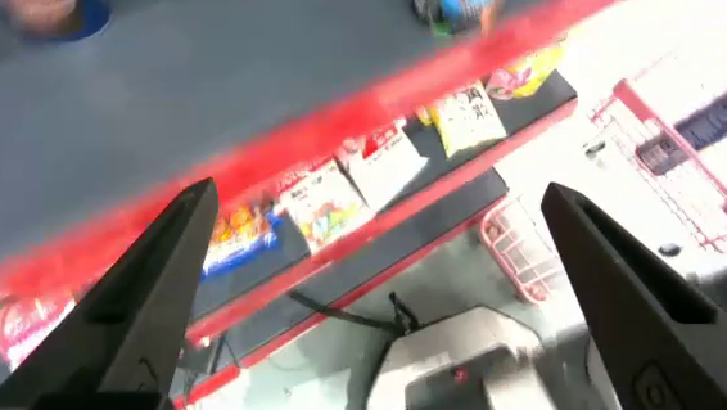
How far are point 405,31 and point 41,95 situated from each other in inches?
10.30

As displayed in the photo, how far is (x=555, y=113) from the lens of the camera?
82.4 centimetres

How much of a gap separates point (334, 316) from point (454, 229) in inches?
14.99

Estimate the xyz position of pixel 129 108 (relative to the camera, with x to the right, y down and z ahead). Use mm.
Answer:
(-160, -65, 281)

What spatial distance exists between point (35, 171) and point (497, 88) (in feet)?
2.359

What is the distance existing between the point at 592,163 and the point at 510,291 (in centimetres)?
49.7

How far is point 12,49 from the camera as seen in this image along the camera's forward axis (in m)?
0.290

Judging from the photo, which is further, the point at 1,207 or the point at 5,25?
the point at 5,25

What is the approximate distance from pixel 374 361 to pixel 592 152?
928 millimetres

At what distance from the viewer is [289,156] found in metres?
0.299

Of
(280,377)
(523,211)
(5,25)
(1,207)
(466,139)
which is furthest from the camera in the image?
(523,211)

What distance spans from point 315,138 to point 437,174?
465 mm

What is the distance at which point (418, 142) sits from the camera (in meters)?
0.750

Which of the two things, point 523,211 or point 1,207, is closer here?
point 1,207

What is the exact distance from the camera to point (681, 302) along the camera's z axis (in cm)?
8.5

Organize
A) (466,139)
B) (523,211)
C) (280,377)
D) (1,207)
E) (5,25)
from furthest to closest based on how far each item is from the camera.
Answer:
1. (523,211)
2. (280,377)
3. (466,139)
4. (5,25)
5. (1,207)

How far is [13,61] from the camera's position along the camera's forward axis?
0.941 ft

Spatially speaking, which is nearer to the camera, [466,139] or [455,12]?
[455,12]

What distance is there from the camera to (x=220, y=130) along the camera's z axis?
280 mm

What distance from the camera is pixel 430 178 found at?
2.410 ft

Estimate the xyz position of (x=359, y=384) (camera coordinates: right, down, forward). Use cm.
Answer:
(-1.3, 45.3, 104.2)

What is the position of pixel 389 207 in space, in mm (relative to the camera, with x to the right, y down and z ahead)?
(42, 6, 707)

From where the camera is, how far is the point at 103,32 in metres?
0.302
